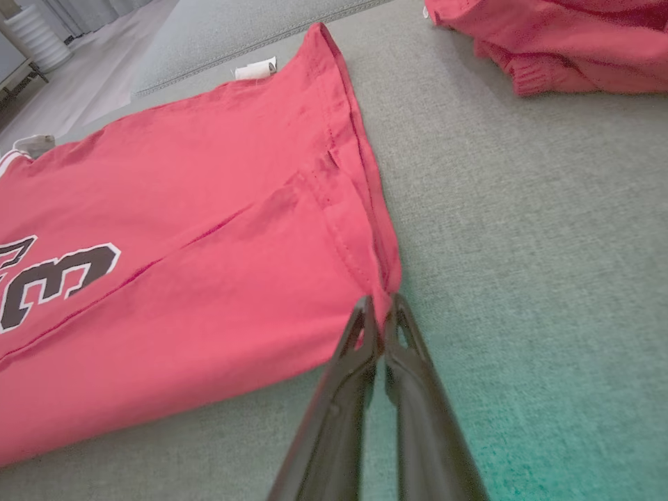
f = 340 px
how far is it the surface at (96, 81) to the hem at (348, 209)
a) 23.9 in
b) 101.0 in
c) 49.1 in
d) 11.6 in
b
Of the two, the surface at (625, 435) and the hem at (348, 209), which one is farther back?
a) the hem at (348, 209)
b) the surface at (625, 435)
a
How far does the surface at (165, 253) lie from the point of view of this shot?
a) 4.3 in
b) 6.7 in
b
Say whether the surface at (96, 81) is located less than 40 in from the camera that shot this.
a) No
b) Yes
a
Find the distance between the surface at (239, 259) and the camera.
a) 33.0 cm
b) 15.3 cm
b
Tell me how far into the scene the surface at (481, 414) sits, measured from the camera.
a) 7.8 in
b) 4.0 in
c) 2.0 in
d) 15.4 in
b
